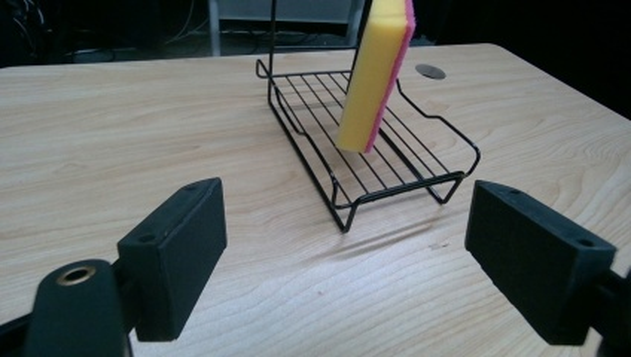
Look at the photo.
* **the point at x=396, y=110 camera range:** 410 mm.
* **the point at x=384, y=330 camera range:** 212 mm.
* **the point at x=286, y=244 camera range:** 246 mm.
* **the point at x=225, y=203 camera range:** 265 mm.
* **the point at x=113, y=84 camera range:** 355 mm.
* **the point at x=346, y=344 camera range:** 203 mm.
